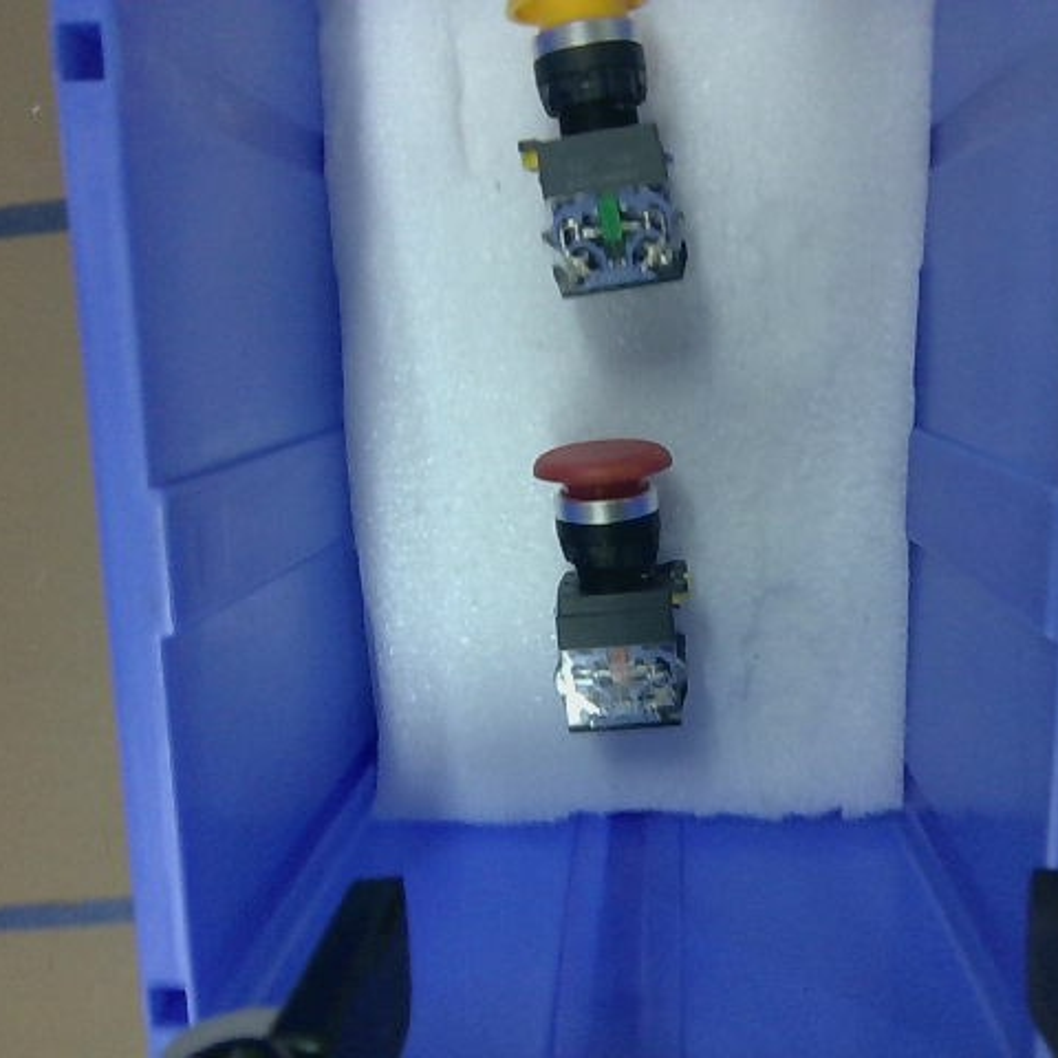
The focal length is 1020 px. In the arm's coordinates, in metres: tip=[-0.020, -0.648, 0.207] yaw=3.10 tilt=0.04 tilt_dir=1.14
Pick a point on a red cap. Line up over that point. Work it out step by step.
Red cap: at (591, 468)
Where the gripper would land: (685, 669)
Gap right in the image: about -0.023 m
Gap up in the image: about 0.057 m
Image right, in the arm's axes = (cos(yaw), sin(yaw)) = (cos(3.10), sin(3.10)) = (-0.999, 0.042)
Image up, in the arm's axes = (-sin(yaw), cos(yaw)) = (-0.042, -0.999)
Move = gap right * image right + gap up * image up = -0.023 * (-0.999, 0.042) + 0.057 * (-0.042, -0.999) = (0.021, -0.058) m
New position = tip + move = (-0.020, -0.648) + (0.021, -0.058) = (0.001, -0.706) m
Length of the move = sqrt(0.021^2 + (-0.058)^2) = 0.062 m
Lined up already (within 0.02 m)? 0.062 >= 0.02, so no
